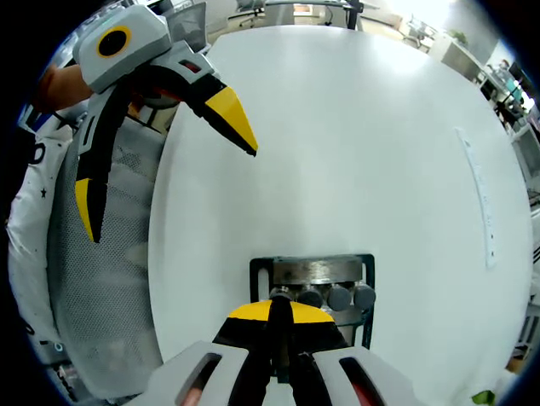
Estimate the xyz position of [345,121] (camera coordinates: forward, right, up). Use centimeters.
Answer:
(22.9, 10.8, 12.1)

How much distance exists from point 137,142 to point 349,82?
38.2 centimetres

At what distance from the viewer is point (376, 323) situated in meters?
0.151

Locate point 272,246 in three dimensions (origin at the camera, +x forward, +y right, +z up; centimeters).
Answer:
(19.4, 0.2, -4.7)

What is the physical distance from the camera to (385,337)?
142mm

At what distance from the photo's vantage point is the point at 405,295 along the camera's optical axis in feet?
0.506

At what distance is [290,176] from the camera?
0.704ft

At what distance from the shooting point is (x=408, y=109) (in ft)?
0.744

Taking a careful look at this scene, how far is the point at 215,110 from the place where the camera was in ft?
0.336

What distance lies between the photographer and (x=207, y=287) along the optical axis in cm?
19.0

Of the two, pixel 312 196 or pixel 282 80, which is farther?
pixel 282 80

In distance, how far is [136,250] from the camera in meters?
0.220

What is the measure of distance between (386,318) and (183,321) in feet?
0.845

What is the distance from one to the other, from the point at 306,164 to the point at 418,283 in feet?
0.707

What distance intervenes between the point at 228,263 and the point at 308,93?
27.7 centimetres

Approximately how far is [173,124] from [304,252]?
304 mm

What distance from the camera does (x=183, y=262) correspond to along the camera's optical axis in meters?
0.202

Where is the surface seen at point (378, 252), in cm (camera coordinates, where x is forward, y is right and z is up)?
(17.6, 12.5, -5.6)

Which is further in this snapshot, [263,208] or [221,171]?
[221,171]

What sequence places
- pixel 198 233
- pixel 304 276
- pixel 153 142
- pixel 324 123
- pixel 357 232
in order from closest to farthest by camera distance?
pixel 304 276
pixel 357 232
pixel 198 233
pixel 324 123
pixel 153 142

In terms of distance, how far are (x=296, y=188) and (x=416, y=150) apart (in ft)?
0.676

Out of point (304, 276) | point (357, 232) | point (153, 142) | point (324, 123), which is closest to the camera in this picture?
point (304, 276)

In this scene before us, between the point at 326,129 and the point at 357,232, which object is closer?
the point at 357,232
